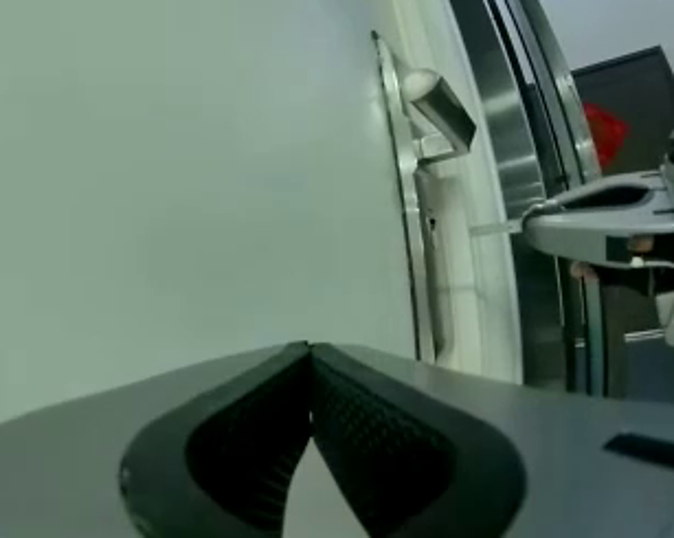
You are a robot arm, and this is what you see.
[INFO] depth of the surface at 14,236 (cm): 6.8
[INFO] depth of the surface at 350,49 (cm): 23.8
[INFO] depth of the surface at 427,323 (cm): 28.2
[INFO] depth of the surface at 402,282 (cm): 27.1
